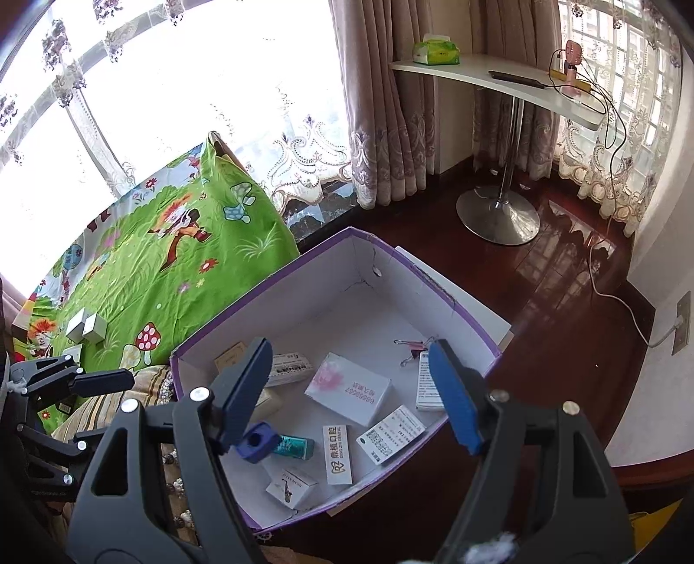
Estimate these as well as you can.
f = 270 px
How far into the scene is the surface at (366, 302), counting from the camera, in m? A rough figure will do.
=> 0.40
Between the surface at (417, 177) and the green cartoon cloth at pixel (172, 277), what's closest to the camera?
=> green cartoon cloth at pixel (172, 277)
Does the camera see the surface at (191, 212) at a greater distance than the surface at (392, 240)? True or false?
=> False.
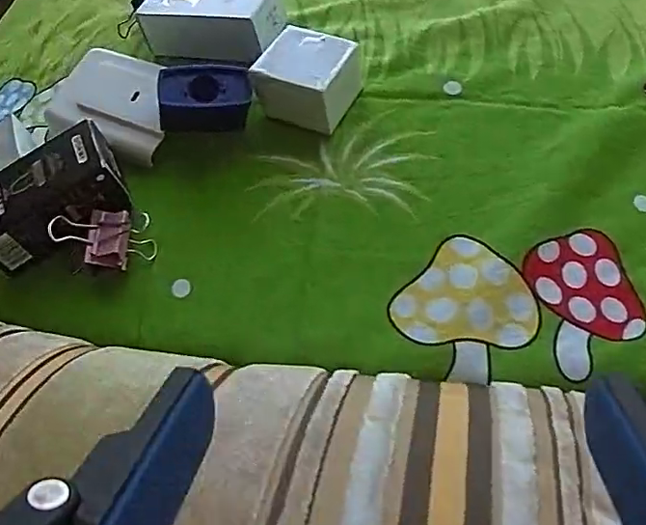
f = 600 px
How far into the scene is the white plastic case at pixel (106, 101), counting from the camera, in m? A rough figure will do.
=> 0.32
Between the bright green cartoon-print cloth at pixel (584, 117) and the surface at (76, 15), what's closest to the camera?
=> bright green cartoon-print cloth at pixel (584, 117)
